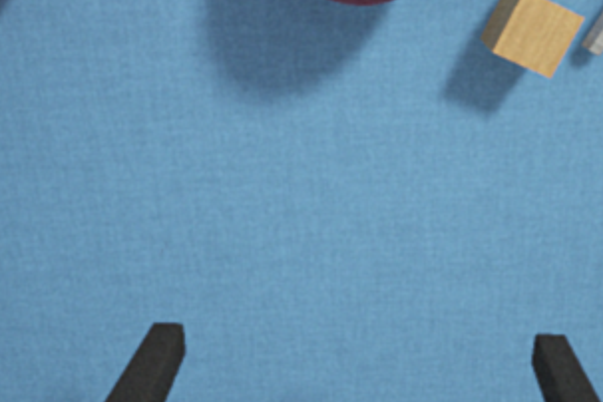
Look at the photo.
distance camera the cube near 530,30
(Unit: inches) Answer: 9
distance camera point 397,303
(Unit: inches) Answer: 12
How much should the claw move across and up or down to aim at the cube near 530,30 (inches)? Answer: right: 2, up: 3
Is the gripper to the left of point 397,303 in the image? Answer: Yes
